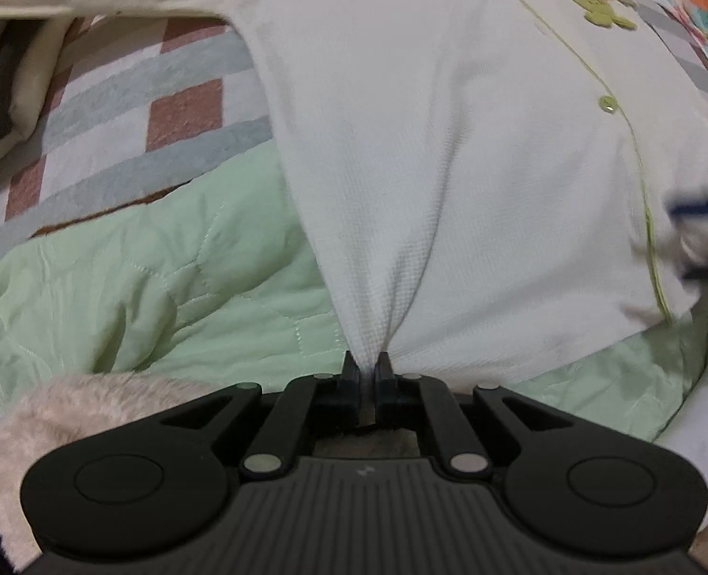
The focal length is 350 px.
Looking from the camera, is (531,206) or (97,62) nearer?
(531,206)

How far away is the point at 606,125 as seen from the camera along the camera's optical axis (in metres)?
0.209

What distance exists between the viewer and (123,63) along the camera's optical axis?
25.3cm

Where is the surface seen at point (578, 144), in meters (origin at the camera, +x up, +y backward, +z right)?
(0.104, -0.204, 0.163)

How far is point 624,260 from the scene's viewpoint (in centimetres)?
19.2

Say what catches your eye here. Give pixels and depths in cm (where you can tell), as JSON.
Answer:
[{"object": "green quilt", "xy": [148, 290]}, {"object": "white shirt", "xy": [454, 177], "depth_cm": 19.9}]

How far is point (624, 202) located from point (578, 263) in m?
0.072

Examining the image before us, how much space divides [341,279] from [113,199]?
203 mm

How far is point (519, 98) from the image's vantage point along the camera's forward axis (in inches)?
8.47

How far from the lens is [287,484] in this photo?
0.057 m

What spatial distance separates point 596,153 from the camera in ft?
0.669

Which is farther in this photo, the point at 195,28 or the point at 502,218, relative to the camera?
the point at 195,28

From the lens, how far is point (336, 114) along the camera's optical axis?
0.202 meters

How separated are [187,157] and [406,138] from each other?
15.9 cm

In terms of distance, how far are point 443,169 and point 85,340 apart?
246mm

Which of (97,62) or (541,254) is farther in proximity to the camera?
(97,62)

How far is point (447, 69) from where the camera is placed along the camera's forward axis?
0.221 meters

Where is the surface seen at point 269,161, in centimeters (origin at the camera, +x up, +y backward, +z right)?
(7.5, -19.7, -5.0)
